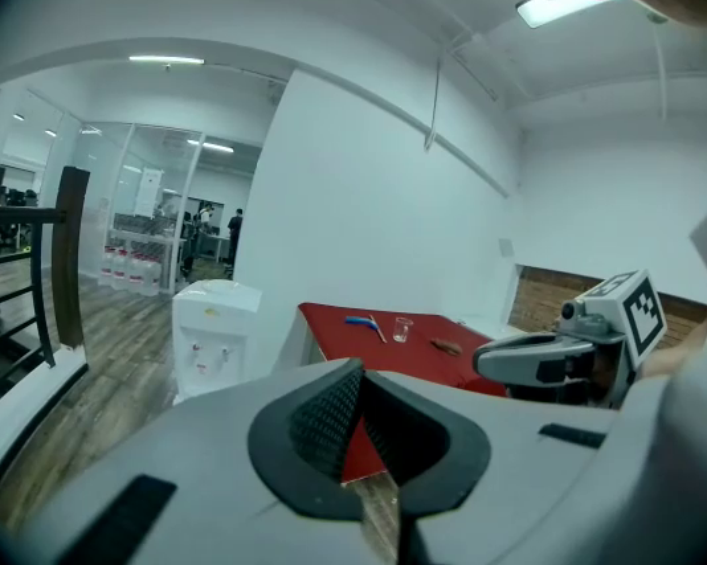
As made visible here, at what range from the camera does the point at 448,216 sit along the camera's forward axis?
57.97 inches

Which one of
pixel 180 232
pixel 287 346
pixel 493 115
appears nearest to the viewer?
pixel 287 346

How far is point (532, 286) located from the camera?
1.730m

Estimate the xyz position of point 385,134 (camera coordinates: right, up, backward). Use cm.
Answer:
(20.9, 100.0, -113.0)

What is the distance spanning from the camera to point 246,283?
1.028m

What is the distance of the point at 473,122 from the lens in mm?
1349

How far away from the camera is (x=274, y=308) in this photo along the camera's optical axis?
1.117m

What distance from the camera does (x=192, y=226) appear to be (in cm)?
323.9

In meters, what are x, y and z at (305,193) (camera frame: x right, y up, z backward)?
(-0.275, 0.497, -1.042)

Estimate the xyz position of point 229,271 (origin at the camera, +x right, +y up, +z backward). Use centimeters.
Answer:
(-303.4, 24.2, -445.2)

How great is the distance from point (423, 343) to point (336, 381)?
96.1 cm

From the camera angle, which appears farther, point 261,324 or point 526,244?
point 526,244

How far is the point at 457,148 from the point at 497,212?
0.868m

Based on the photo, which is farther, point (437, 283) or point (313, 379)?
point (437, 283)

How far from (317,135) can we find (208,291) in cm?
100.0

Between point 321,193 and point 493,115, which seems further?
point 493,115

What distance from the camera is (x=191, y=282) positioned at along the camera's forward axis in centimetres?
303.9

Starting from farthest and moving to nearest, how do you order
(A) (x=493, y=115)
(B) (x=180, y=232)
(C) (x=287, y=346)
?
(B) (x=180, y=232) > (A) (x=493, y=115) > (C) (x=287, y=346)

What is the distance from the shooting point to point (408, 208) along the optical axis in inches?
51.66

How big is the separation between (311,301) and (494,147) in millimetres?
2289

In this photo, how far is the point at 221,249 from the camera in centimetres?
525.6

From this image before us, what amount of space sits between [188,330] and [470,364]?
114.2 cm

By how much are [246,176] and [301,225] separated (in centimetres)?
551.2
